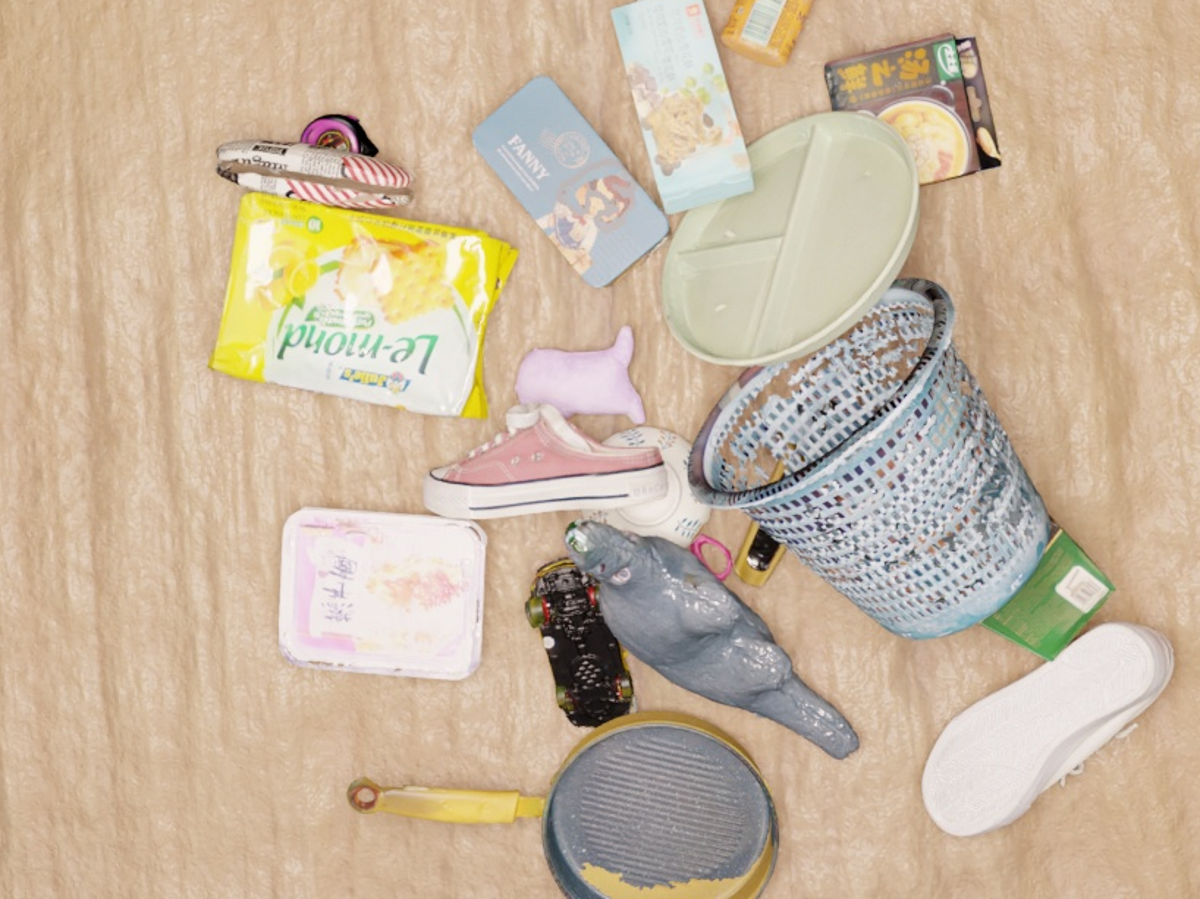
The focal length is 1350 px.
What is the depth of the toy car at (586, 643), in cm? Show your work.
Edges: (550, 560), (605, 722)
True size ≈ 14.5 cm
Size in the image = √((605 - 550)² + (722 - 560)²) = 171 px
Distance from the camera = focal length × true size / size in the image = 1350 × 14.5 / 171 = 114.5 cm
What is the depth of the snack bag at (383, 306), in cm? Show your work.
Edges: (227, 280), (485, 329)
True size ≈ 22.0 cm
Size in the image = √((485 - 227)² + (329 - 280)²) = 263 px
Distance from the camera = focal length × true size / size in the image = 1350 × 22.0 / 263 = 112.9 cm
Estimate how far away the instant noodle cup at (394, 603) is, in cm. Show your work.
Edges: (279, 593), (485, 593)
True size ≈ 17.5 cm
Size in the image = 485 - 279 = 206 px
Distance from the camera = focal length × true size / size in the image = 1350 × 17.5 / 206 = 114.7 cm
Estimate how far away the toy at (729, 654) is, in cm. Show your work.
Edges: (578, 519), (836, 758)
True size ≈ 28.0 cm
Size in the image = √((836 - 578)² + (758 - 519)²) = 352 px
Distance from the camera = focal length × true size / size in the image = 1350 × 28.0 / 352 = 107.4 cm
